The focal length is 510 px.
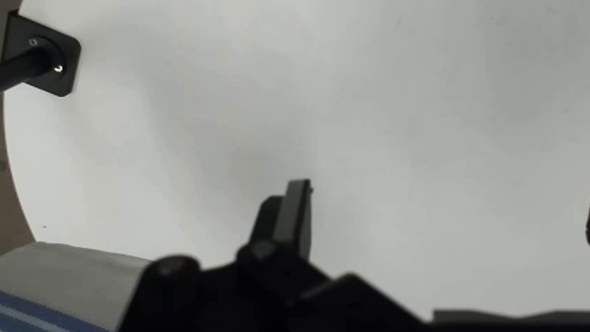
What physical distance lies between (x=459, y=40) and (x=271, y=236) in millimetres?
489

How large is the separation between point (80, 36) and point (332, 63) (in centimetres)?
30.4

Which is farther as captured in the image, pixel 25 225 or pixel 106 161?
pixel 25 225

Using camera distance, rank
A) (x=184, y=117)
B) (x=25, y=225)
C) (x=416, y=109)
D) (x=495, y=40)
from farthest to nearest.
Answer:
(x=25, y=225), (x=184, y=117), (x=416, y=109), (x=495, y=40)

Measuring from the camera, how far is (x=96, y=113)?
678 mm

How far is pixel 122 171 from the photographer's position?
707 millimetres

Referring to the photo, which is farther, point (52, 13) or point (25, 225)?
point (25, 225)

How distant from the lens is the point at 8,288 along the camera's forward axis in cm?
36.1

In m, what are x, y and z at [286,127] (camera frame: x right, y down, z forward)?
(-0.009, -0.049, 0.639)

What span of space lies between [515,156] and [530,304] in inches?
8.47

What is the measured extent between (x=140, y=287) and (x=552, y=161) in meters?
0.584

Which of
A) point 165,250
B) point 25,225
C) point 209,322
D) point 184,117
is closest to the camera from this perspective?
point 209,322

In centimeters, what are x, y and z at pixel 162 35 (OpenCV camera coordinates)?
(-15.5, -15.5, 62.1)

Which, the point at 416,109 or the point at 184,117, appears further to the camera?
the point at 184,117

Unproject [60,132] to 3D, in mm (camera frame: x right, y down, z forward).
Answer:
(-300, -44, 698)

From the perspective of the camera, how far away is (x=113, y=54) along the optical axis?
642mm

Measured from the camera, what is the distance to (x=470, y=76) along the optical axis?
0.566m

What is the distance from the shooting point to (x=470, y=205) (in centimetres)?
62.6

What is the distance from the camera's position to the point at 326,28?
0.579 m

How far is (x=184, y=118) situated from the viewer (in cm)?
66.0

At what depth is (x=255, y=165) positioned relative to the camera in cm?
66.8

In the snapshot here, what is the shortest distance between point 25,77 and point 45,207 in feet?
0.688

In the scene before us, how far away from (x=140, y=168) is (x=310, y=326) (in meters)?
0.639
